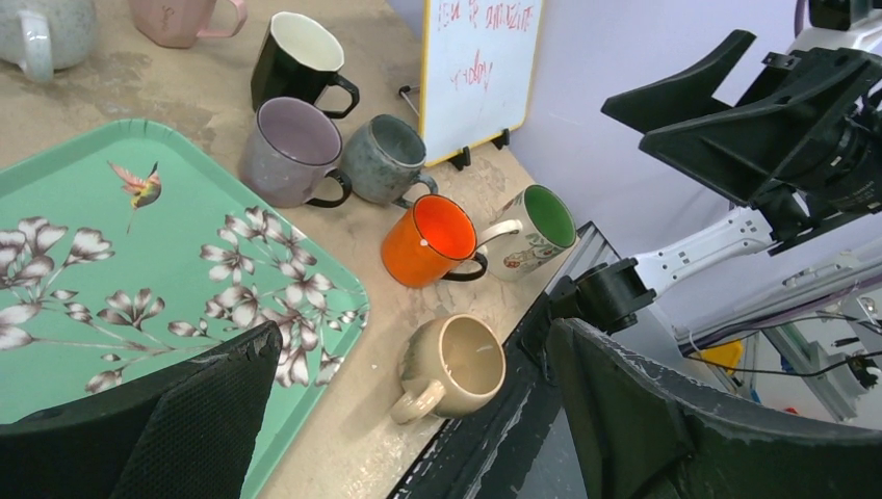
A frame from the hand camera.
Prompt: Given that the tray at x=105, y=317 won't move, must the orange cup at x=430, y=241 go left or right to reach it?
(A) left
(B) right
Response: A

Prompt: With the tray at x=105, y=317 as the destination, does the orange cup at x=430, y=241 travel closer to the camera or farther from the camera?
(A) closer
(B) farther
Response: A

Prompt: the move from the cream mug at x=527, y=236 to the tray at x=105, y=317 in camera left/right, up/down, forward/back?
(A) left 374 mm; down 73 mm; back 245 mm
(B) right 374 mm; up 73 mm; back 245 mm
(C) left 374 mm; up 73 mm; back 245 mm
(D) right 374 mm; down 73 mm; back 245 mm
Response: A

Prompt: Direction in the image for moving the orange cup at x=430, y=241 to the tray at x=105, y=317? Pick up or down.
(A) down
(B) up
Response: A

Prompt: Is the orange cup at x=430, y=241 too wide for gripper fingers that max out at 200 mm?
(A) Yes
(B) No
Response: B

